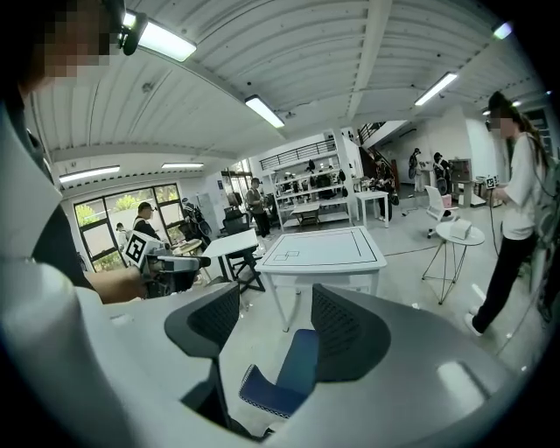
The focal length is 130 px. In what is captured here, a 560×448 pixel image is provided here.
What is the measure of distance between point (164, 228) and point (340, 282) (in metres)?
5.277

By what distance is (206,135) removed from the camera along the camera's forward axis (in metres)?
2.457

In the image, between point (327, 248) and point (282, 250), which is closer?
point (327, 248)

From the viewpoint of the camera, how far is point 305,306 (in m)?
1.270

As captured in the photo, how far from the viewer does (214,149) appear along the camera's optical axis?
11.119 feet

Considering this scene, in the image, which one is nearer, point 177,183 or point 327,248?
point 327,248

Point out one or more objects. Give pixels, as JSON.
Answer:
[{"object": "chair", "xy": [284, 372]}]

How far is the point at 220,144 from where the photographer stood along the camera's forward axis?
3202 mm

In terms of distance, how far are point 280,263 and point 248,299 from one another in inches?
44.57

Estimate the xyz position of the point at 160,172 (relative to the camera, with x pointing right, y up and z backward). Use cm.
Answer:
(-380.8, 153.1, -331.3)

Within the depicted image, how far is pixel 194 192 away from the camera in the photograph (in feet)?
15.331

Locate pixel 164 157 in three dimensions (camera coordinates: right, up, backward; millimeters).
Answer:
(-2878, 1581, -2568)

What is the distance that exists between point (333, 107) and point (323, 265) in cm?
348.0

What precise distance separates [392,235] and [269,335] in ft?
8.510

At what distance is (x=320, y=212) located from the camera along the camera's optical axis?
429.9 centimetres

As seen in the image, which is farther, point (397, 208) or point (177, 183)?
point (177, 183)

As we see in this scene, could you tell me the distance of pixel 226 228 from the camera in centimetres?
243.8

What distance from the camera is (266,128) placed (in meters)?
2.947
